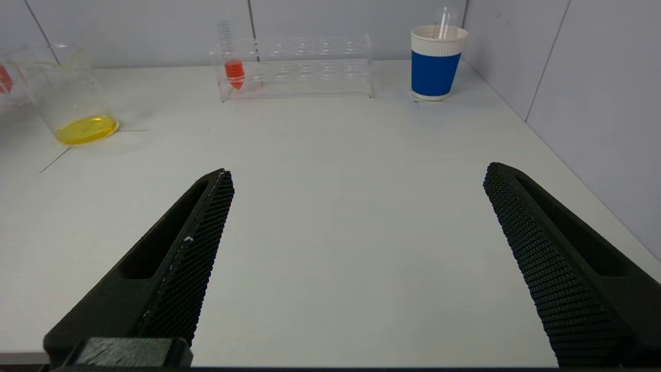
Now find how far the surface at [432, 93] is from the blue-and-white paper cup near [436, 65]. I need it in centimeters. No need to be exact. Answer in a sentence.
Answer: The estimated distance from the surface at [432, 93] to the blue-and-white paper cup near [436, 65] is 4 centimeters.
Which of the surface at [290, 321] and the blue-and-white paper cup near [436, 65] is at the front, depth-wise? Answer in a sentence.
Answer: The surface at [290, 321] and the blue-and-white paper cup near [436, 65] differ in depth, and the closer of them is the surface at [290, 321].
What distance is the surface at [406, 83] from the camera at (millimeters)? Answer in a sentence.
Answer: From where the picture was taken, the surface at [406, 83] is about 557 millimeters away.
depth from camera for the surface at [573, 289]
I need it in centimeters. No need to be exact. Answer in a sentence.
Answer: From the viewpoint of this photo, the surface at [573, 289] is 7 centimeters away.
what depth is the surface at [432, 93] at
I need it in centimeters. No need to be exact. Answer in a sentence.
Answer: In camera coordinates, the surface at [432, 93] has a depth of 49 centimeters.
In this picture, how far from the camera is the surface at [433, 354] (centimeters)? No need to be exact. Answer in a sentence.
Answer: Relative to the camera, the surface at [433, 354] sits at a depth of 21 centimeters.
